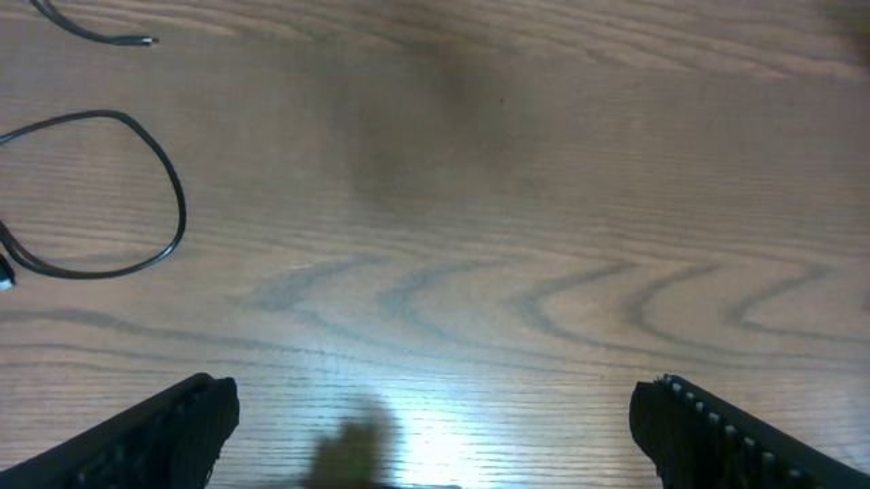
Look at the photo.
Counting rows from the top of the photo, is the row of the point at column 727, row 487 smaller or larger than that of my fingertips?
Larger.
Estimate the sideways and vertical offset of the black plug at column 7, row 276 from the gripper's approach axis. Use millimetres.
Left 324 mm; down 94 mm.
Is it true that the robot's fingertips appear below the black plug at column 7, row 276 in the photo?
Yes.
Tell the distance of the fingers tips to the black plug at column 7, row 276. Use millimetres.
Approx. 400 mm.
